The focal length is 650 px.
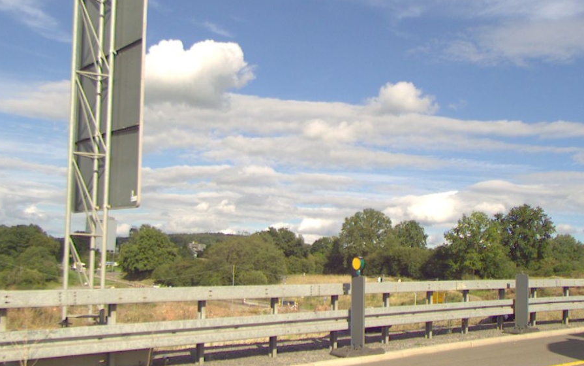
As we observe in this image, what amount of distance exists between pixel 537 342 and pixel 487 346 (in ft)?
4.81

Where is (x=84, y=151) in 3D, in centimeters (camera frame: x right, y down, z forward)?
(-266, -37, 841)

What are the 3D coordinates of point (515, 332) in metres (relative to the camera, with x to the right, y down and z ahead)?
(4.56, 2.92, 12.95)

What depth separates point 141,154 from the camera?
7959mm

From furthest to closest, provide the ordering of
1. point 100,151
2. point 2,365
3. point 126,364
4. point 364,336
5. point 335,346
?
point 364,336
point 335,346
point 100,151
point 126,364
point 2,365

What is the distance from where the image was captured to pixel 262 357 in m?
9.23

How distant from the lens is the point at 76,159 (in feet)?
27.3

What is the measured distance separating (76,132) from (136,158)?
1.86 meters

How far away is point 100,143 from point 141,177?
1231 mm

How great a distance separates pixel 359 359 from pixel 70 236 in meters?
4.43

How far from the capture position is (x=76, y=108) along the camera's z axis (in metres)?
8.46

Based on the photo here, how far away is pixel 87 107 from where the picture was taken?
369 inches

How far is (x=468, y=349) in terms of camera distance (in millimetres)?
10924

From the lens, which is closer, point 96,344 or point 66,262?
point 96,344

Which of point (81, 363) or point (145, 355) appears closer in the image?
point (81, 363)

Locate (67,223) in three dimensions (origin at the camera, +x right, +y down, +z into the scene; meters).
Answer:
(-2.84, 0.50, 8.20)

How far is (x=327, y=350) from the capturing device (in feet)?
32.6

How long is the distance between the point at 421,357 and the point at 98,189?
545 cm

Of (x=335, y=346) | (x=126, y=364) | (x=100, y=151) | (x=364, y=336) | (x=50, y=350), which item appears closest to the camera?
(x=50, y=350)

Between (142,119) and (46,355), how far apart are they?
2870 millimetres

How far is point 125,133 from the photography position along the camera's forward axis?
8382mm

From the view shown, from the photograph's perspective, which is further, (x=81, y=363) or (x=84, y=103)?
(x=84, y=103)

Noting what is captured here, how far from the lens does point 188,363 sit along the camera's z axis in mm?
8533
